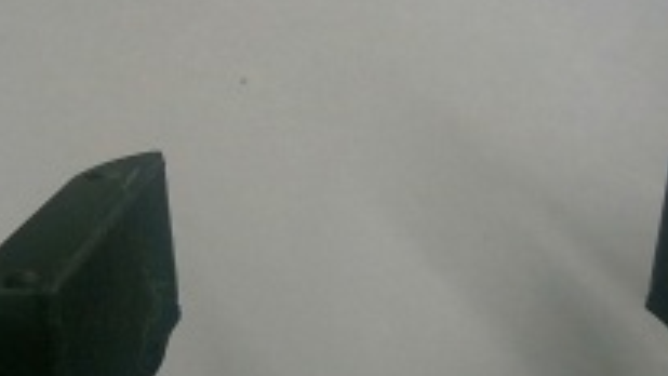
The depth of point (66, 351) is 7.2cm.
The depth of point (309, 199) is 17.2cm.
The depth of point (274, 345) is 16.0cm.
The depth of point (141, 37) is 21.6cm.
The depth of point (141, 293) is 9.1cm.
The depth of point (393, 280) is 15.6cm.
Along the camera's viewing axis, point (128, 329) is 8.7cm out.
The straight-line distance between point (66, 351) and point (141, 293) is 2.0cm.
